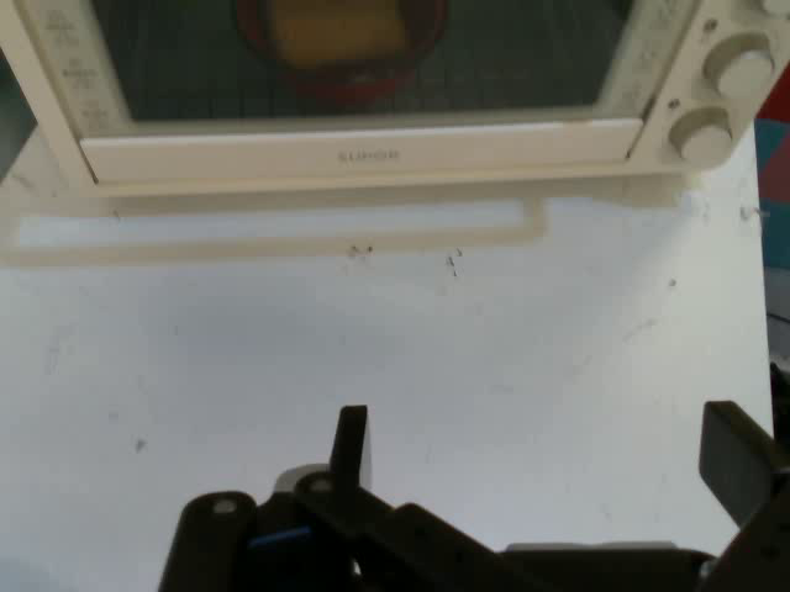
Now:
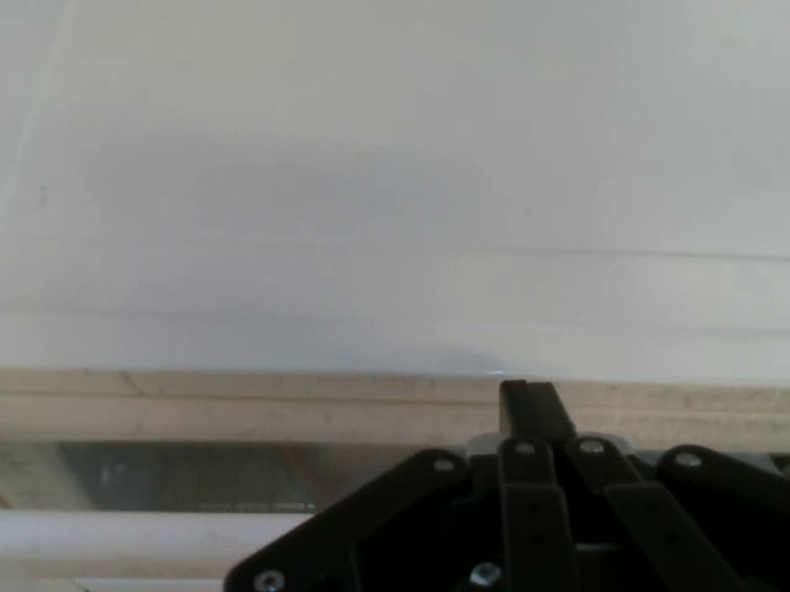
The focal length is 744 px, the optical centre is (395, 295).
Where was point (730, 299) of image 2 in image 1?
out of view
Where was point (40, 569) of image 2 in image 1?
out of view
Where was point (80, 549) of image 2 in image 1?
out of view
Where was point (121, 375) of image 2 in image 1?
out of view
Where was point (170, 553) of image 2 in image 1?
out of view
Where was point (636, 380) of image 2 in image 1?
out of view
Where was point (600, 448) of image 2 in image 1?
on the gripper
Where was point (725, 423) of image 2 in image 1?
out of view
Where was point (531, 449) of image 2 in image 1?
on the gripper
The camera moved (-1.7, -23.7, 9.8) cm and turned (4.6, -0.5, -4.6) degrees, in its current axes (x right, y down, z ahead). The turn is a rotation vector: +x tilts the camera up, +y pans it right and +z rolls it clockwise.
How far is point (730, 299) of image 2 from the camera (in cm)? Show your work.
In image 1: out of view, so can't triangulate
Depth by eye ≈ 27.5 cm
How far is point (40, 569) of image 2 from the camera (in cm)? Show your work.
In image 1: out of view, so can't triangulate
Depth by eye ≈ 22.2 cm
